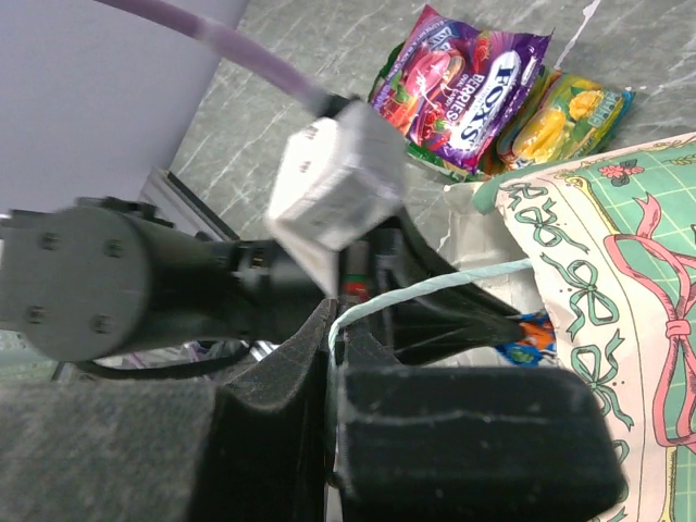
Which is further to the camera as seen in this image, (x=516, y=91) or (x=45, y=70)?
(x=45, y=70)

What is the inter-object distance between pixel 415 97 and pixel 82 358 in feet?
1.215

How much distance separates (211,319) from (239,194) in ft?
1.538

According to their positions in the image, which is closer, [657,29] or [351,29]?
[657,29]

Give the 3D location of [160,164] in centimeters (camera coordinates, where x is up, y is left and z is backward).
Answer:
(16.8, 35.2, -76.6)

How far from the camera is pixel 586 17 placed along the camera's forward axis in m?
0.404

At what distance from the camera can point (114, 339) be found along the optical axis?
0.488 ft

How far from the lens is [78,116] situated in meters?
0.638

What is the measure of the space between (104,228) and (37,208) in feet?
2.187

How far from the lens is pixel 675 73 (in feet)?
1.181

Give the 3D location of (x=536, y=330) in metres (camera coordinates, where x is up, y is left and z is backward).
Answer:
(-0.042, -0.106, -0.250)

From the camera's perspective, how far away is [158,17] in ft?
0.443

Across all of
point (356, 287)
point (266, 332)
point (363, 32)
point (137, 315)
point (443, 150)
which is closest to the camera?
point (137, 315)

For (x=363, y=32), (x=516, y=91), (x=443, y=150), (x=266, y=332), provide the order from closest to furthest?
(x=266, y=332) < (x=516, y=91) < (x=443, y=150) < (x=363, y=32)

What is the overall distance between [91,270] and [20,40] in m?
0.597

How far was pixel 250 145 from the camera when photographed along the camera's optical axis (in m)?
0.636

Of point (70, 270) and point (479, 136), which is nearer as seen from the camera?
point (70, 270)

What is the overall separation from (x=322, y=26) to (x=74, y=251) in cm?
54.2

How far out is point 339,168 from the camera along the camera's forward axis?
0.446ft

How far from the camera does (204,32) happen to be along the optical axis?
139 millimetres

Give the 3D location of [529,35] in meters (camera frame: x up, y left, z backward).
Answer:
(0.196, -0.152, -0.373)

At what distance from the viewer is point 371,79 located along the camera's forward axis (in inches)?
20.89

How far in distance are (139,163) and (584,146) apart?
0.689 m
